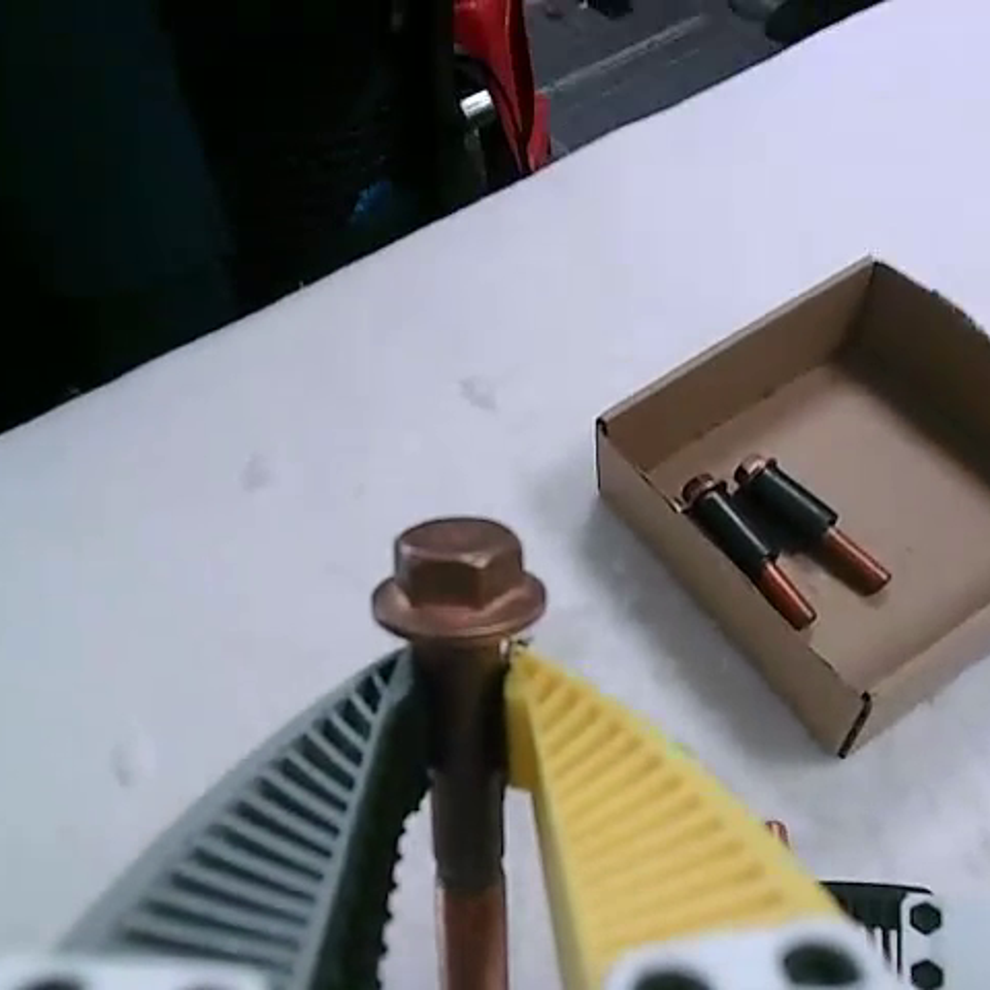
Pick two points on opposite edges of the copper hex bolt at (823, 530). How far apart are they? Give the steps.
Real span ~ 7.6 cm
Opposite edges: (742, 461), (886, 585)
Span in pixels = sqrt((886 - 742)**2 + (585 - 461)**2) = 190 px
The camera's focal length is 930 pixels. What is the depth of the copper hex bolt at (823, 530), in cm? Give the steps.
Depth = focal length * real span / span in pixels = 930 * 7.6 / 190 = 37.2 cm
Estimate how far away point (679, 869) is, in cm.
8.7
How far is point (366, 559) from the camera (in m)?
0.41
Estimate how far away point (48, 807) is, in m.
0.36
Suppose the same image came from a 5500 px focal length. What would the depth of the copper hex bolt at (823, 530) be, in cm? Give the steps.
Depth = focal length * real span / span in pixels = 5500 * 7.6 / 190 = 220.0 cm
